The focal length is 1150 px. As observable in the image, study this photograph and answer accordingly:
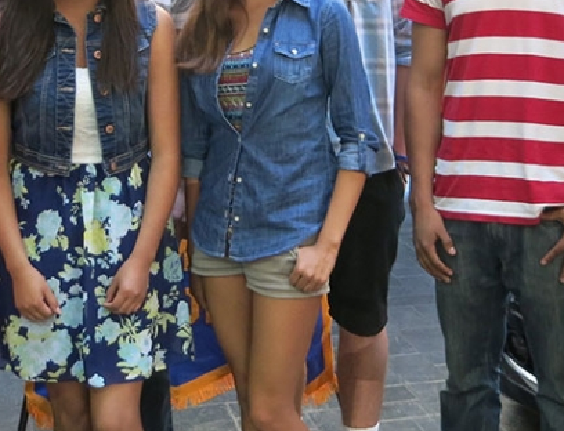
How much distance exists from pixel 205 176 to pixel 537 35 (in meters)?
0.77

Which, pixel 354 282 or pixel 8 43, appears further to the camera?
pixel 354 282

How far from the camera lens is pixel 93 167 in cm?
238

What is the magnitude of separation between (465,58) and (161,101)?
0.68 meters

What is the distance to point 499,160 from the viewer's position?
2.53 meters

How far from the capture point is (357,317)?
2847 millimetres

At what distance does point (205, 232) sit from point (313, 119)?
0.33 m

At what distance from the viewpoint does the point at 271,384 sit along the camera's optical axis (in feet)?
8.09

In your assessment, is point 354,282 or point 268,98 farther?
point 354,282

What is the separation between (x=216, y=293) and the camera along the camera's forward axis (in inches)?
98.3

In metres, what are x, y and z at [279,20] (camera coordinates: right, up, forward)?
(0.00, 0.41, 2.40)

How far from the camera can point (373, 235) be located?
2779 mm

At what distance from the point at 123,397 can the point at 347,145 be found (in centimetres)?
71

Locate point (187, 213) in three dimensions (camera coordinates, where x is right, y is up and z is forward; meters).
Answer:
(-0.21, 0.00, 2.58)

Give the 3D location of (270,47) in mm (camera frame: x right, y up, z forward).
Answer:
(-25, 348, 2380)

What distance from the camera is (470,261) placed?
2.62 m

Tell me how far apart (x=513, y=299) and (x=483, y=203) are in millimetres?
533

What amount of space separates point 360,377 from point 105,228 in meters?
0.92

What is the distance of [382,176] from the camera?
2770mm

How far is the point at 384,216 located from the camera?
2.77 m
